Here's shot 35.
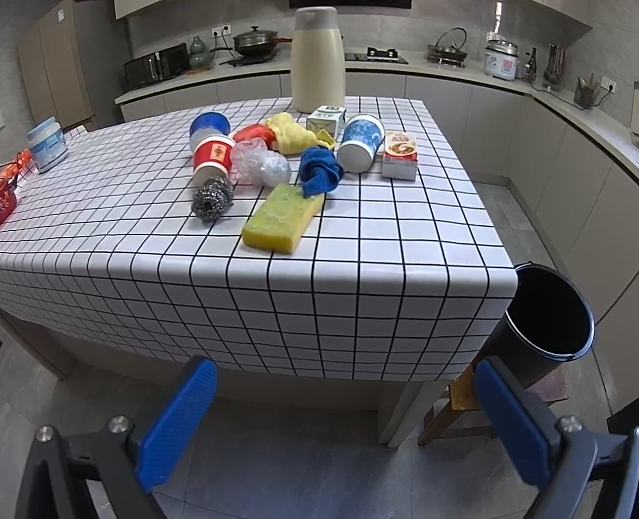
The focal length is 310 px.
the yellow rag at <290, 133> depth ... 48.5 cm
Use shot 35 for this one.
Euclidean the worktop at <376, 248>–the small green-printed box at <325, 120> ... 29.2 cm
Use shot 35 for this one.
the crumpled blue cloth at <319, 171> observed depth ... 38.0 cm
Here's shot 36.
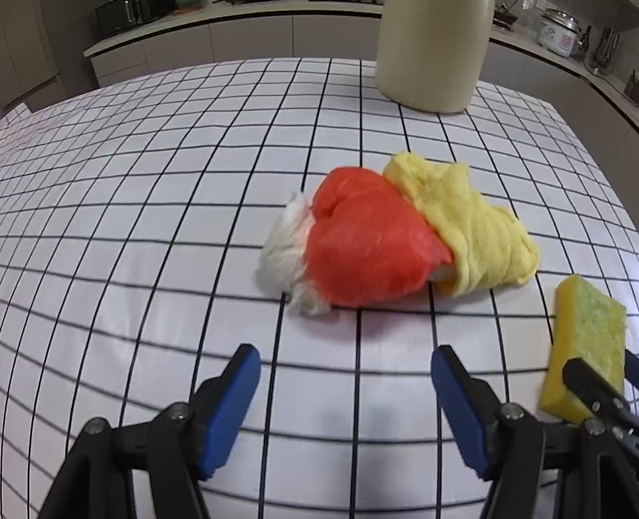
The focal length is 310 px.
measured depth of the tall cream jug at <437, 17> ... 22.2 cm
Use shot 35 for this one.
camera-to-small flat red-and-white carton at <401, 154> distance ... 42.6 cm
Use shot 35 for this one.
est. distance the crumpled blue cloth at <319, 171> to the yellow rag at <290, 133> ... 15.3 cm
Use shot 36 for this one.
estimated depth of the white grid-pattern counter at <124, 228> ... 22.1 cm
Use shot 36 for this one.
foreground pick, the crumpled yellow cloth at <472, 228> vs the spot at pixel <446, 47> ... the crumpled yellow cloth at <472, 228>
